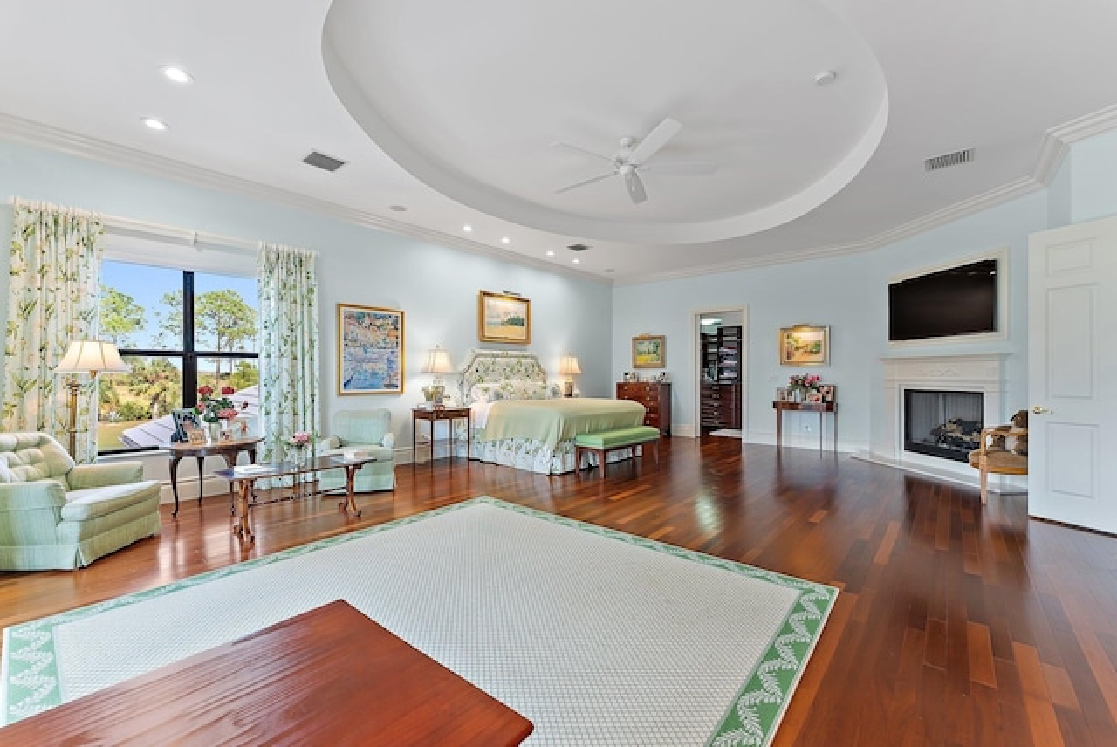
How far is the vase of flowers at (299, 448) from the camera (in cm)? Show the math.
Endpoints: (299, 431), (299, 466)
True size ≈ 30.0 cm
Size in pixels = 466 - 431 = 35 px
Focal length ≈ 480 px
Depth = focal length × true size / size in pixels = 480 × 30.0 / 35 = 411.4 cm
